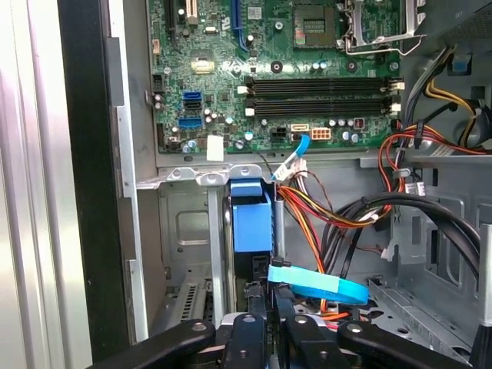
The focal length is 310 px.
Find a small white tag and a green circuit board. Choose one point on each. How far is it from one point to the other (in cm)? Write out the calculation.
Small white tag: at (214, 141), depth ≈ 25.7 cm
Green circuit board: at (198, 57), depth ≈ 29.9 cm
Gap across the image ≈ 9.2 cm
Depth gap = 29.9 − 25.7 = 4.2 cm
Total distance = √(gap across the image² + depth gap²) = √(9.2² + 4.2²) = 10.1 cm
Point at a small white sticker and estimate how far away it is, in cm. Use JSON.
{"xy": [255, 11], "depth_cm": 29.9}
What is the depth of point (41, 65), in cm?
30.4
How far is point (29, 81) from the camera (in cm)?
30.4
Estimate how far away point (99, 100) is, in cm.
14.2
